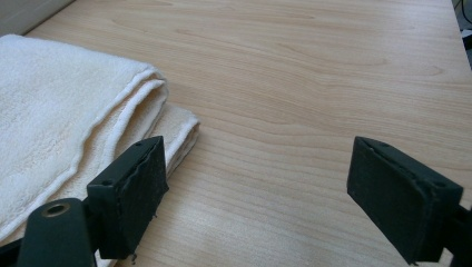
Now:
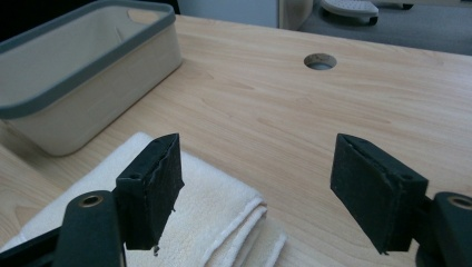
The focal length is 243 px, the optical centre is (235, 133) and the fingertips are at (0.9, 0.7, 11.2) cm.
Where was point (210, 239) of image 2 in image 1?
[91, 117]
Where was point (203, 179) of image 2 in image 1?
[84, 61]
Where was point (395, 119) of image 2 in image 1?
[320, 14]
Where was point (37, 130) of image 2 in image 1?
out of view
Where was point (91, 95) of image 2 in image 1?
out of view
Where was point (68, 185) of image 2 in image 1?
out of view
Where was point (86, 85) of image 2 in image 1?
out of view
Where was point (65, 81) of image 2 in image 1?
out of view
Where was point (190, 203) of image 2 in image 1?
[70, 88]
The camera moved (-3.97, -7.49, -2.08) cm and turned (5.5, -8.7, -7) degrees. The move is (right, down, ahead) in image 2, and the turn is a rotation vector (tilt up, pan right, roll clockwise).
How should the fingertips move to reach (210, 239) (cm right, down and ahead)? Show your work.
In image 1: (91, 117)
Lens distortion: small
With the camera's turn undone = (91, 117) rotated by (-5.5, 8.7, 7) degrees = (139, 127)
Parallax in y = 127 - 239 = -112 px
Pixels from centre = 127 - 133 = -6 px
Depth = (focal length * move down - pixels from centre * move ahead) / parallax = (243 * (-7.49) - (-6) * (-2.08)) / (-112) = (-1820.07 - 12.48) / (-112) = -1832.55 / (-112) = 16.4 cm
Right of the camera = (x - centre x) * depth / focal length = (210 - 235) * 16.4 / 243 = -1.7 cm
Down from the camera = (y - centre y) * depth / focal length = (239 - 133) * 16.4 / 243 = 7.2 cm
From the fingertips = (right, down, depth) - fingertips = (-1.7, 7.2, 16.4) - (0.9, 0.7, 11.2) = (-2.6, 6.5, 5.2) cm
Between the fingers? no
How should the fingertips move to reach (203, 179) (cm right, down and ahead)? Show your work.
In image 1: (84, 61)
Lens distortion: small
With the camera's turn undone = (84, 61) rotated by (-5.5, 8.7, 7) degrees = (141, 76)
Parallax in y = 76 - 179 = -103 px
Pixels from centre = 76 - 133 = -57 px
Depth = (focal length * move down - pixels from centre * move ahead) / parallax = (243 * (-7.49) - (-57) * (-2.08)) / (-103) = (-1820.07 - 118.56) / (-103) = -1938.63 / (-103) = 18.8 cm
Right of the camera = (x - centre x) * depth / focal length = (203 - 235) * 18.8 / 243 = -2.5 cm
Down from the camera = (y - centre y) * depth / focal length = (179 - 133) * 18.8 / 243 = 3.6 cm
From the fingertips = (right, down, depth) - fingertips = (-2.5, 3.6, 18.8) - (0.9, 0.7, 11.2) = (-3.4, 2.9, 7.6) cm
Between the fingers? no
